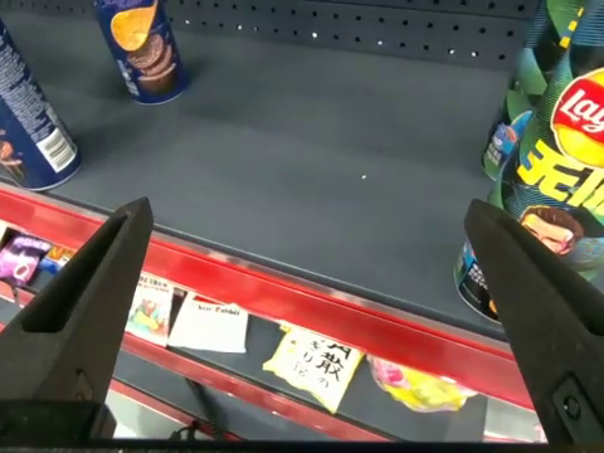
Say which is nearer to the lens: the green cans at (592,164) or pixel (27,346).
Pixel (27,346)
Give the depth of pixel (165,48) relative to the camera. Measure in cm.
40.0cm
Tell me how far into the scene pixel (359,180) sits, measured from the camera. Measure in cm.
35.1cm
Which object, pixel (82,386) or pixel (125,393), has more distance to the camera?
Pixel (125,393)
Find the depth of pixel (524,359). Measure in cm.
9.8cm
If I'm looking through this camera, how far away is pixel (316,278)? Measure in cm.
29.5cm
